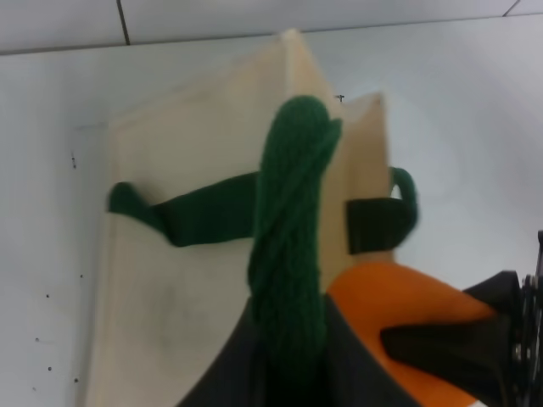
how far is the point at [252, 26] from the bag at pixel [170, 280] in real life ~25.0 cm.
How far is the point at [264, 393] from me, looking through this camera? ~8.2 cm.
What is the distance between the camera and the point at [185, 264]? ~42.6 cm.
